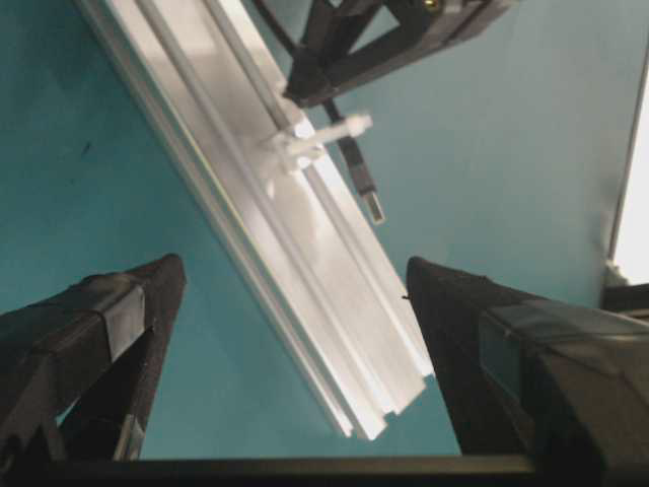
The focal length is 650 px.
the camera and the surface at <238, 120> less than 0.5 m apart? yes
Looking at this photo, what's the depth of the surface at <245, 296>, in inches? 12 in
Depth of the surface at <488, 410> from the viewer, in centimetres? 13 cm
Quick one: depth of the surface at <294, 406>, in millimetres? 306 mm
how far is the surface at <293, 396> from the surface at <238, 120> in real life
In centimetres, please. 13 cm
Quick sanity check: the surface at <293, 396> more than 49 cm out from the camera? no
